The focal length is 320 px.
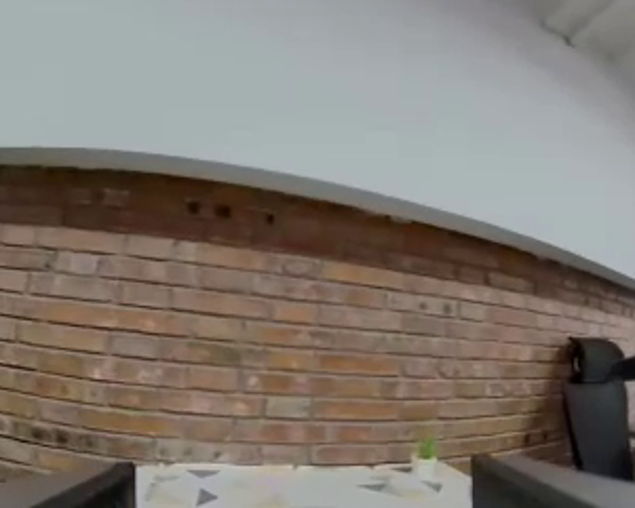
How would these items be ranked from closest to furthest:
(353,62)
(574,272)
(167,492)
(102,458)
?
(167,492), (102,458), (353,62), (574,272)

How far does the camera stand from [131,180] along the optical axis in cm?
74.7

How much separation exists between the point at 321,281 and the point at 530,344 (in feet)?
2.52

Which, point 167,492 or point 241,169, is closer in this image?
point 167,492

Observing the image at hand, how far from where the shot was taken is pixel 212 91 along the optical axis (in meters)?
0.71

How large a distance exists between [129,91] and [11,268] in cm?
52.2

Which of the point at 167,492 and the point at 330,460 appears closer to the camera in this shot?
the point at 167,492

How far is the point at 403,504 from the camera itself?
1.614 ft

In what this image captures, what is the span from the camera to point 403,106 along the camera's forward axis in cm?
85.3

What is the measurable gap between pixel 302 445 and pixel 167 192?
2.353 ft

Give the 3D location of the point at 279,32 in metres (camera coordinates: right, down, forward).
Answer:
(-0.099, -0.623, 0.820)

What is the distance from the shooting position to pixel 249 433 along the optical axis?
65.0 cm

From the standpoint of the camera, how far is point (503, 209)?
85.6cm

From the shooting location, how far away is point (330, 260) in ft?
2.70

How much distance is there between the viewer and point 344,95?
31.77 inches

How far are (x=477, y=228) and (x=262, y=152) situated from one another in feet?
2.02

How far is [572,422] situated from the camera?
2.390 ft

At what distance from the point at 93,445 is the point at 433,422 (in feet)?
2.89

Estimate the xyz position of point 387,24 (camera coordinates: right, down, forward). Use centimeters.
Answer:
(22.7, -76.2, 95.1)

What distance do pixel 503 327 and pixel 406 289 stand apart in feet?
1.25

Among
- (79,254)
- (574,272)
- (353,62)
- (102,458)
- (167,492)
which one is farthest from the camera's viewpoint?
(574,272)

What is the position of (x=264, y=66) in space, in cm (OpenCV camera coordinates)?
(-12.9, -48.5, 77.1)

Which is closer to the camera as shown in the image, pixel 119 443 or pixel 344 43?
pixel 119 443
